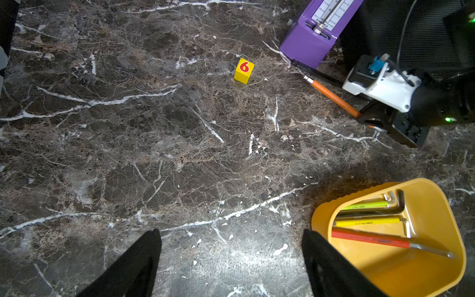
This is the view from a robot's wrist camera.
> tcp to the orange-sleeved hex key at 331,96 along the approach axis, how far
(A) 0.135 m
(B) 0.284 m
B
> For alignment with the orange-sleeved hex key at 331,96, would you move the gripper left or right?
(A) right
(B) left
A
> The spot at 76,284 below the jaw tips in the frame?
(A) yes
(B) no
A
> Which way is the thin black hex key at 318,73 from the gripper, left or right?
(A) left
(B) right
B
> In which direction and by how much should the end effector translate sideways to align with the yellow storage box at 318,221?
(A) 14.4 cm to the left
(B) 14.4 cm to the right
B
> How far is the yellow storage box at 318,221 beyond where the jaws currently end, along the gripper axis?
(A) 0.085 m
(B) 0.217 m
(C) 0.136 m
C
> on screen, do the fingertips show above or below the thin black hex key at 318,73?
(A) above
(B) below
B
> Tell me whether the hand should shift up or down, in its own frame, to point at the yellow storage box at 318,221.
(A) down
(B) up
A
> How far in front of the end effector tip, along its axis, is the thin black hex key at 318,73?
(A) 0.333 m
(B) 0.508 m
A
